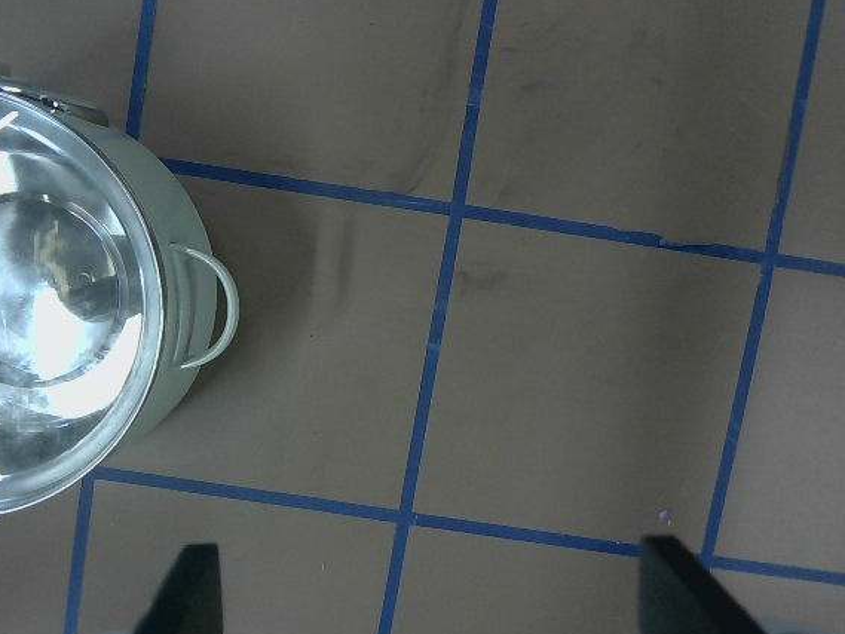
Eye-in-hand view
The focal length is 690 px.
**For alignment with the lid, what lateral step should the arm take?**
23.4 cm left to line up with the lid.

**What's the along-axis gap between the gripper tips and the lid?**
28.7 cm ahead.

